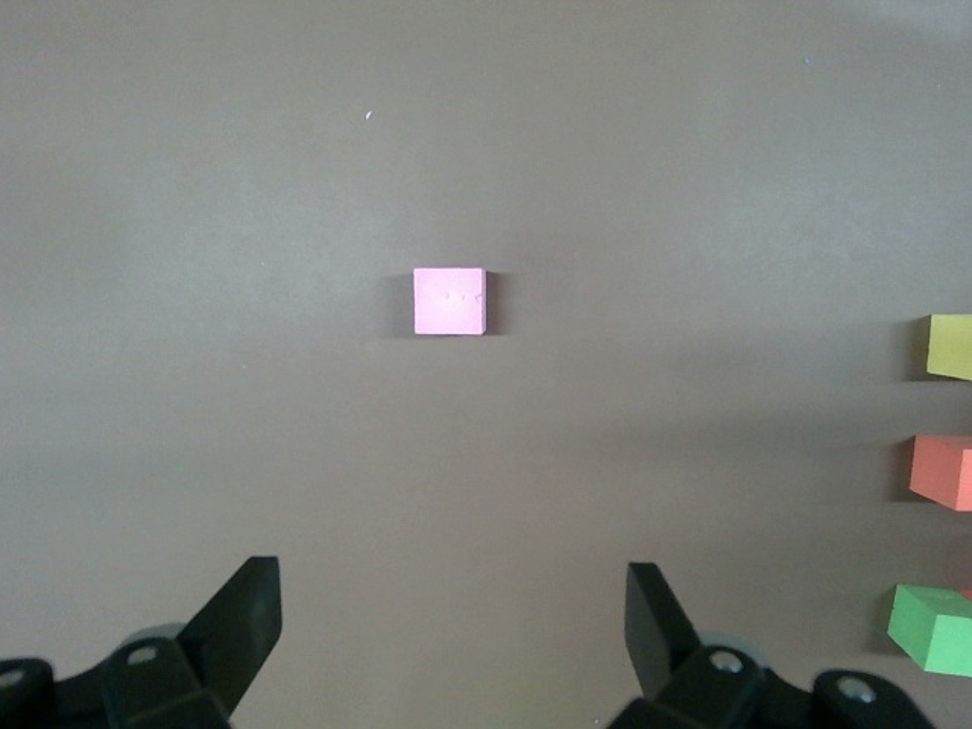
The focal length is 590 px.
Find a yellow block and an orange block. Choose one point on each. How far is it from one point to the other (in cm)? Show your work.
Yellow block: at (949, 342), depth ≈ 56.2 cm
Orange block: at (943, 456), depth ≈ 56.3 cm
Difference across the image ≈ 11.0 cm
Depth difference = 56.3 − 56.2 = 0.1 cm
Total distance = √(difference across the image² + depth difference²) = √(11.0² + 0.1²) = 11.0 cm
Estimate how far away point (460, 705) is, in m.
0.650
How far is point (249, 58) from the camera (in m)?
0.570
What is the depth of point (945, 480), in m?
0.562
